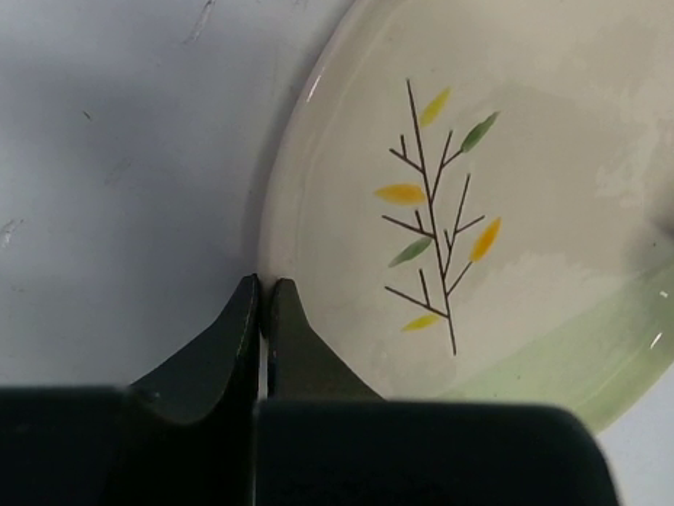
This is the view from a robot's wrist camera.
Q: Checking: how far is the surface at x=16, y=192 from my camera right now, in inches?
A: 4.5 inches
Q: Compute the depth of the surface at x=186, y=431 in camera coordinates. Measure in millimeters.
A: 43 millimeters
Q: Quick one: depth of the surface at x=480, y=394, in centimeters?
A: 20.4 centimeters
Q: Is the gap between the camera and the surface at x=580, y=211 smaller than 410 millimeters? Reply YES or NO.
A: YES
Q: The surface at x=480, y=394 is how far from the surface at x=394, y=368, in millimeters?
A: 42 millimeters
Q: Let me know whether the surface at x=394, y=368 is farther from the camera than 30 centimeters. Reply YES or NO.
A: NO
